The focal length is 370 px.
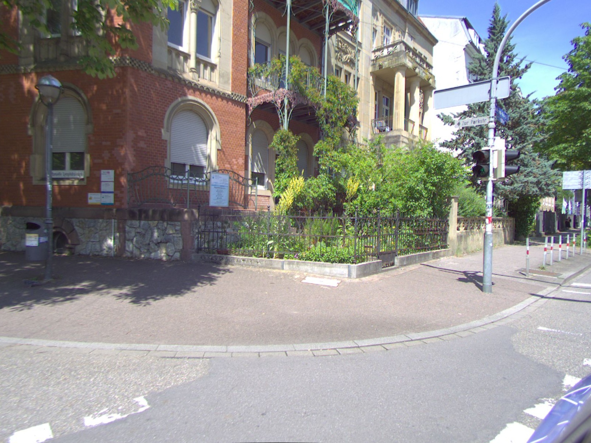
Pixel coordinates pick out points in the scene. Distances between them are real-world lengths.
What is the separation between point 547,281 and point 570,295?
148cm

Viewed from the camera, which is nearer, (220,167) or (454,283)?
(454,283)

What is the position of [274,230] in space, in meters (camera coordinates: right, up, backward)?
(-0.52, -0.20, -8.91)

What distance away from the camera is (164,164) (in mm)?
10668

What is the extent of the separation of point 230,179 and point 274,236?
442cm

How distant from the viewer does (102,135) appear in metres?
9.91

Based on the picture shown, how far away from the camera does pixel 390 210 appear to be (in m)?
12.6

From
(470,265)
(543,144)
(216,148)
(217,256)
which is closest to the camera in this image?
(217,256)

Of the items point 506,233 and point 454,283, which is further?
point 506,233

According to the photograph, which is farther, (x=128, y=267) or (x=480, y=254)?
(x=480, y=254)

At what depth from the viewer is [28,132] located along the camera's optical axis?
1023cm

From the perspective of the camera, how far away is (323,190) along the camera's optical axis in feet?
41.7

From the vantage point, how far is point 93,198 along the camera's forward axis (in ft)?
32.8

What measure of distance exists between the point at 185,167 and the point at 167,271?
4.44 m

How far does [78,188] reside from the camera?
10052 millimetres

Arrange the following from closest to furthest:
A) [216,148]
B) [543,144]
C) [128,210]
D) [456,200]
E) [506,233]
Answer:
[128,210] < [216,148] < [456,200] < [506,233] < [543,144]

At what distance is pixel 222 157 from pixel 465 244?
948 centimetres

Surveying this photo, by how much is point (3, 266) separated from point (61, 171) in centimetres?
335

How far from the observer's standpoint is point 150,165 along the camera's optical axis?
1034 cm

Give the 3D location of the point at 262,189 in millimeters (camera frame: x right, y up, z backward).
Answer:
(-1272, 1189, -14145)

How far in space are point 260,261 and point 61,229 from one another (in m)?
5.99

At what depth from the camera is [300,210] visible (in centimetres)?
1277

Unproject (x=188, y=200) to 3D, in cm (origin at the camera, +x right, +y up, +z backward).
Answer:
(-276, 52, -932)
